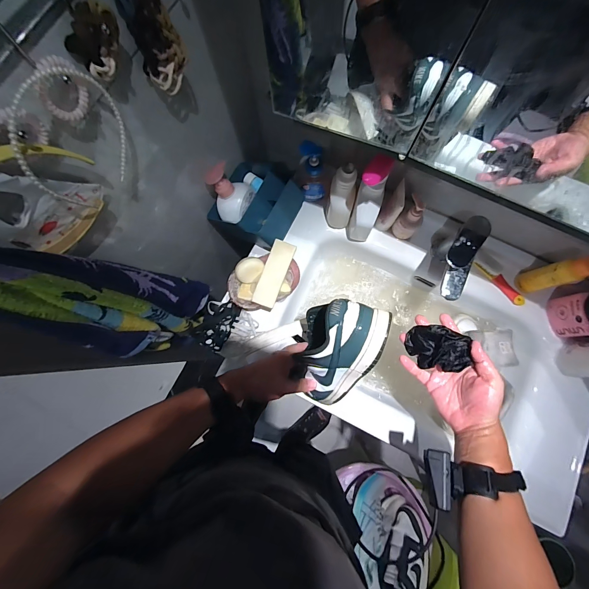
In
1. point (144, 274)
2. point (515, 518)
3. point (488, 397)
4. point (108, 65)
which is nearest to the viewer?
point (108, 65)

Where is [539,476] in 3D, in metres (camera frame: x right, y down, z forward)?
(0.498, 0.365, 0.611)

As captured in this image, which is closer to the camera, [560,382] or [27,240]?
[27,240]

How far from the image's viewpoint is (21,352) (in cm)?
41.7

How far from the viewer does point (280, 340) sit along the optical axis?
0.617 metres

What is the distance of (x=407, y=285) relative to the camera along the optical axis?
0.765 m

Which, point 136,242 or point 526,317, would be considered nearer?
point 136,242

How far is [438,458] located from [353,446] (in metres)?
1.027

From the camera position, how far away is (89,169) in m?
0.382

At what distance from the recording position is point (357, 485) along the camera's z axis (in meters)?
1.057

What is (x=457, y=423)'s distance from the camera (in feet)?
1.491

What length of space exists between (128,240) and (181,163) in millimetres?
165

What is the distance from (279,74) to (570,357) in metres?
0.876

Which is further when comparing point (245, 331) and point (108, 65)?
point (245, 331)

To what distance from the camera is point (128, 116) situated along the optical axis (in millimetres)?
383

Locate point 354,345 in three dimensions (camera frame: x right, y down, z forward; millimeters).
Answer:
(85, 69, 424)

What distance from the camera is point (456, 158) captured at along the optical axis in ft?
2.402

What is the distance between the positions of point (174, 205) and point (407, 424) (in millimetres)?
647

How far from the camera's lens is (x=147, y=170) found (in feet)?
1.533

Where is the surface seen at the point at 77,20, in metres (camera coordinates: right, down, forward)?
(-0.204, -0.260, 0.282)

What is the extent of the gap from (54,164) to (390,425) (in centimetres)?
69.8

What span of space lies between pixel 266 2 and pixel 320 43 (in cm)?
160.3

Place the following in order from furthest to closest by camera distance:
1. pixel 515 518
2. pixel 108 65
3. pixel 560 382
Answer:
pixel 560 382
pixel 515 518
pixel 108 65
